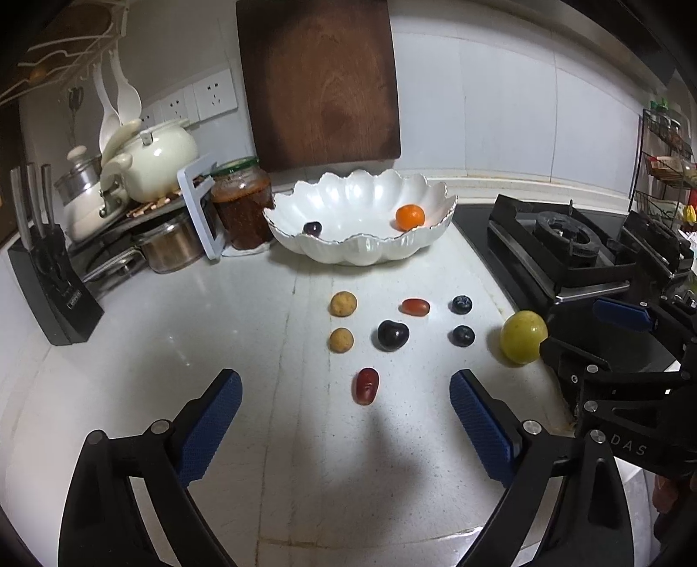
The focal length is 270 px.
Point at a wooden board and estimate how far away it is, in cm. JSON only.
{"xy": [323, 79], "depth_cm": 34.8}
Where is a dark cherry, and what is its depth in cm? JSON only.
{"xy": [392, 335], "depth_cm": 23.4}
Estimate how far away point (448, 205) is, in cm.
35.7
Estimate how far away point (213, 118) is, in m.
0.397
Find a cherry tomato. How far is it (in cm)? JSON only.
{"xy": [414, 306], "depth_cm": 27.0}
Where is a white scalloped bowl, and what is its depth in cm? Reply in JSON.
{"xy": [362, 255], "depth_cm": 29.7}
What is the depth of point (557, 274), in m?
0.238
